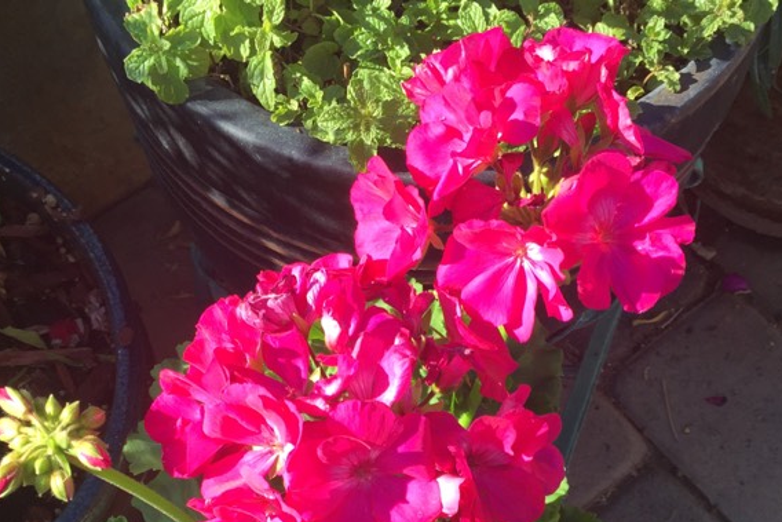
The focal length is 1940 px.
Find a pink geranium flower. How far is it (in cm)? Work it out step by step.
Pixel: (621, 232)
Edge pixels: (594, 157), (649, 307)
Span in pixels = sqrt((649 - 594)^2 + (307 - 157)^2) = 160 px
Physical span ≈ 5.2 cm
Depth = focal length * physical span / span in pixels = 1940 * 5.2 / 160 = 63.0 cm
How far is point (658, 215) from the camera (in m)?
0.633
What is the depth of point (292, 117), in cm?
74.7
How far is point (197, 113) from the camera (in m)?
0.749
